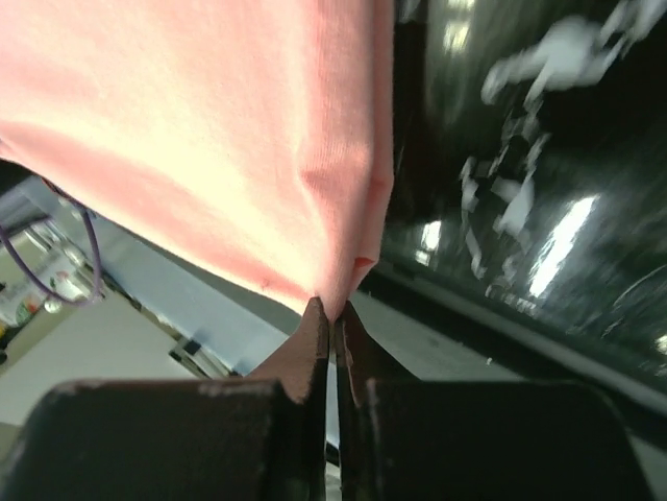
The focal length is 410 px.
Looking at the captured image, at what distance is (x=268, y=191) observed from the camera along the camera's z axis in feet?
0.413

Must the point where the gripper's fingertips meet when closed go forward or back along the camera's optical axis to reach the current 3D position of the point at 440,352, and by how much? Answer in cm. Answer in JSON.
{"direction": "forward", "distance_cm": 3.4}

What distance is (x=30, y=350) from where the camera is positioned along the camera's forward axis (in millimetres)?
2025

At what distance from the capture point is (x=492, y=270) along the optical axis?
0.415 ft

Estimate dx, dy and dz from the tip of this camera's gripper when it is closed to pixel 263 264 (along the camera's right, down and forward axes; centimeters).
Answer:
(-2.6, -1.6, 0.2)

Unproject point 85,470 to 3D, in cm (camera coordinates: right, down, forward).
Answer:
(-1.9, 1.6, 3.0)

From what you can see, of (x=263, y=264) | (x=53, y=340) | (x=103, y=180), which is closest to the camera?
(x=263, y=264)

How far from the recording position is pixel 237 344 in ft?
1.612

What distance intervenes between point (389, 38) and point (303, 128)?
0.028m

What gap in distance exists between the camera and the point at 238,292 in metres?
0.312

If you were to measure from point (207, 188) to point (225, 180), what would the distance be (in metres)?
0.013

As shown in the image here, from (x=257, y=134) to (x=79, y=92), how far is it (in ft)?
0.303

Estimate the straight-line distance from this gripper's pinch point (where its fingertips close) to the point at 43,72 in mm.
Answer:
149

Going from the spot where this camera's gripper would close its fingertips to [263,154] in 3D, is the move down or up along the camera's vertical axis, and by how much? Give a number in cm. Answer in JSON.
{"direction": "up", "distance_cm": 4.8}

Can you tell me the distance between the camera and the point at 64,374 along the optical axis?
2026 millimetres

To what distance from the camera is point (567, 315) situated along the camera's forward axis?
12.1 cm

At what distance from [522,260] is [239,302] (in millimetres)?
256

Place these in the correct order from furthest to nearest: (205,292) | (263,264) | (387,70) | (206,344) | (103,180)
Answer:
1. (206,344)
2. (205,292)
3. (103,180)
4. (263,264)
5. (387,70)

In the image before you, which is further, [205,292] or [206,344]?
[206,344]

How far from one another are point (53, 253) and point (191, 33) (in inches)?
34.93

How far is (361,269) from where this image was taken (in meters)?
0.121

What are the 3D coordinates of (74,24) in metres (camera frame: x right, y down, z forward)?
(-0.086, -0.075, 0.132)

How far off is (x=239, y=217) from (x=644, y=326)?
12.6cm

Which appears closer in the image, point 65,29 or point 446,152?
point 446,152

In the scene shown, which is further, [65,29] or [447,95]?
[65,29]

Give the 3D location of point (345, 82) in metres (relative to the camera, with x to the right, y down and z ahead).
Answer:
(0.002, -0.037, 0.087)

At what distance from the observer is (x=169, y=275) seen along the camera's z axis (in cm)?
42.7
